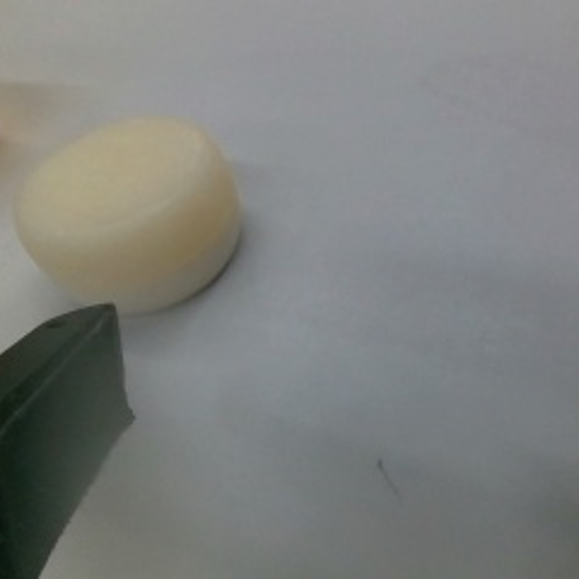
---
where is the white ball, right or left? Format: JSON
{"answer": "left"}
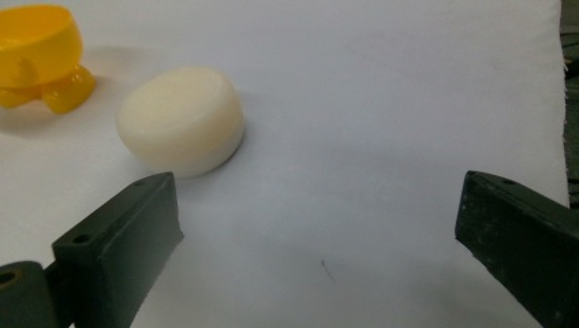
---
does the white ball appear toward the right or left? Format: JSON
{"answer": "left"}
